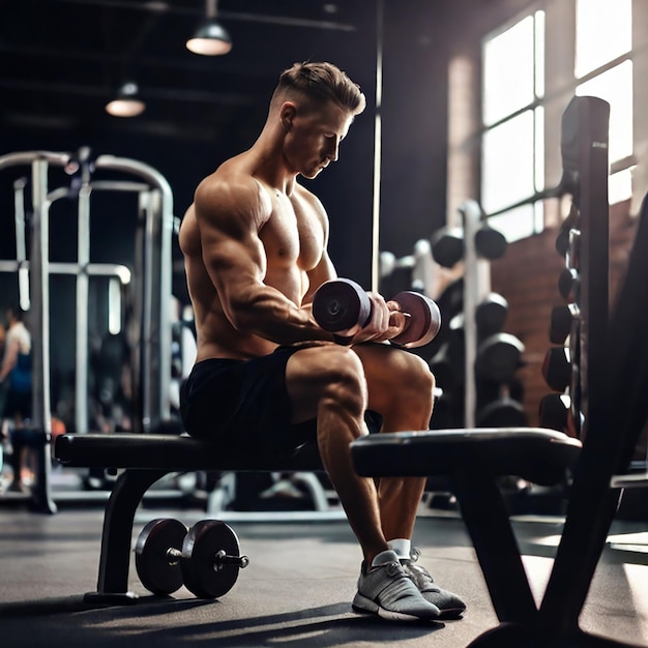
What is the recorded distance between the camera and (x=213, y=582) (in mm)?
2234

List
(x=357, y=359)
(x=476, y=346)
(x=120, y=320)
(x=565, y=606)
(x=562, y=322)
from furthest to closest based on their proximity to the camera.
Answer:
(x=120, y=320), (x=476, y=346), (x=562, y=322), (x=357, y=359), (x=565, y=606)

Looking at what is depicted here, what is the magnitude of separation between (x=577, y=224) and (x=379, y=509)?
152cm

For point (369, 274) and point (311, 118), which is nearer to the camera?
point (311, 118)

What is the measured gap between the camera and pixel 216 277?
2.07 m

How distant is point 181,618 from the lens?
1.99m

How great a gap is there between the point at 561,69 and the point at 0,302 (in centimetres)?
727

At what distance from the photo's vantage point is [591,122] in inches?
113

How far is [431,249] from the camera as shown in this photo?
613 cm

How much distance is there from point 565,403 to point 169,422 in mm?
2462

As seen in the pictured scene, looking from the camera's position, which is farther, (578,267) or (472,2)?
(472,2)

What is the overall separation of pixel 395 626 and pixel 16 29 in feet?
28.6

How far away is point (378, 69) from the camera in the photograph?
3035 millimetres

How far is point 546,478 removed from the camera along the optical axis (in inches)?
53.1

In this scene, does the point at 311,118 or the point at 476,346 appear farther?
the point at 476,346

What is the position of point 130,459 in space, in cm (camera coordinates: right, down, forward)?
(-39, 28, 207)

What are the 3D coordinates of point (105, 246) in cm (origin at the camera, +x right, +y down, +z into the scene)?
(-261, -92, 1209)

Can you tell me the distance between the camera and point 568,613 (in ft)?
4.39

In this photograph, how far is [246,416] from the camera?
6.78 ft

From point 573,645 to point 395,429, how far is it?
802 millimetres

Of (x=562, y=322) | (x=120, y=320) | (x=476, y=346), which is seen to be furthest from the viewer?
(x=120, y=320)

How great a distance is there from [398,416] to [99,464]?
0.62m

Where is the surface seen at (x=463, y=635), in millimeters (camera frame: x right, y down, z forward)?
(242, 541, 1764)
